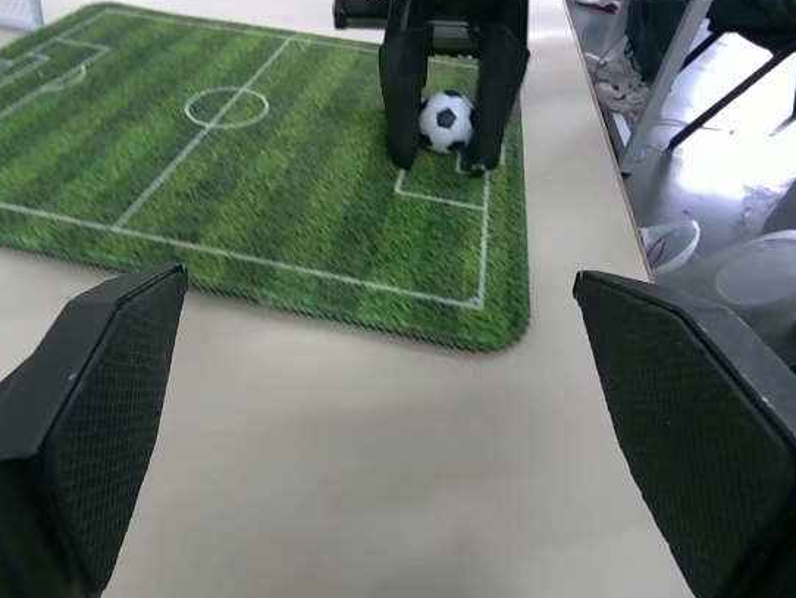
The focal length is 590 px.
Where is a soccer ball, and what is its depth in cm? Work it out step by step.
Location: (447, 113)
Edges: (446, 90), (446, 153)
Size in the image = 153 − 90 = 63 px
Physical size ≈ 2.3 cm
Depth = focal length × physical size ÷ size in the image = 590 × 2.3 ÷ 63 = 21.5 cm
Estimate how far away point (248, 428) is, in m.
0.124
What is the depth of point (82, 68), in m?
0.259
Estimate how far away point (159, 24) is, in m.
0.310
